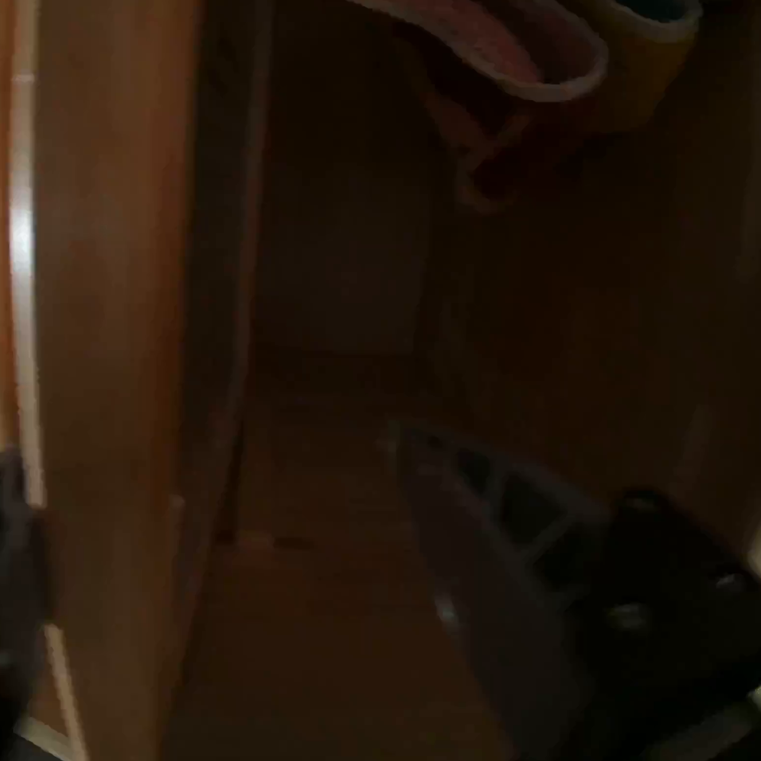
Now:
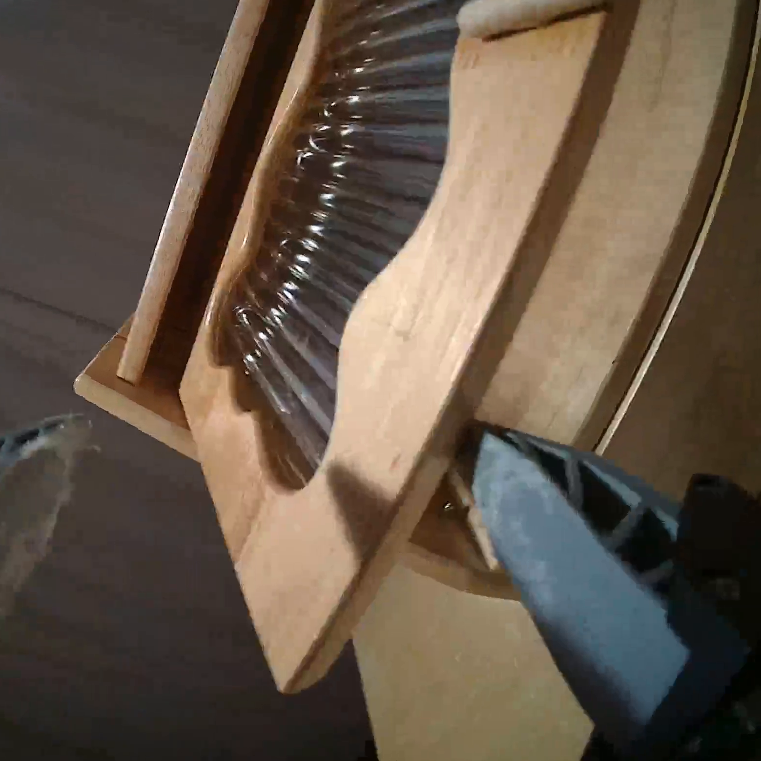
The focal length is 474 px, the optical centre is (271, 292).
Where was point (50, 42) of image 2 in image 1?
out of view
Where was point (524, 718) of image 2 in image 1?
out of view
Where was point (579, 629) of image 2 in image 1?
on the gripper
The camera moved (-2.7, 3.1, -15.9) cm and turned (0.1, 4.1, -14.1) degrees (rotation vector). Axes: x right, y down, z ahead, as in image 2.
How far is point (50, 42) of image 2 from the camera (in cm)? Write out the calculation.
In image 1: out of view, so can't triangulate
Depth by eye: about 101.5 cm
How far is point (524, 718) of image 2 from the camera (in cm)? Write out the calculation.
In image 1: out of view, so can't triangulate
Depth by eye: about 31.8 cm
